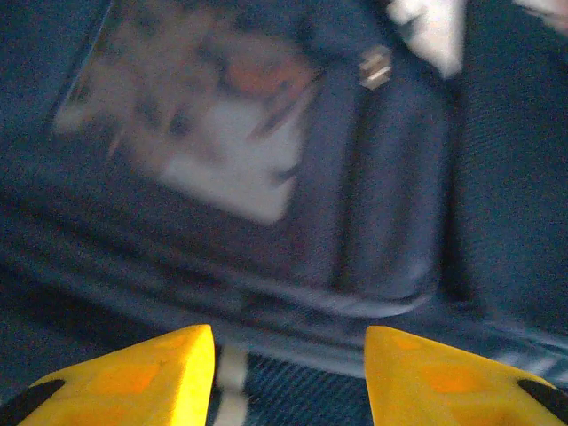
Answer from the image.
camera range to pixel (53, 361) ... 140 mm
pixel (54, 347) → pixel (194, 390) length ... 98 mm
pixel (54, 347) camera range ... 141 mm
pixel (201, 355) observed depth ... 81 mm
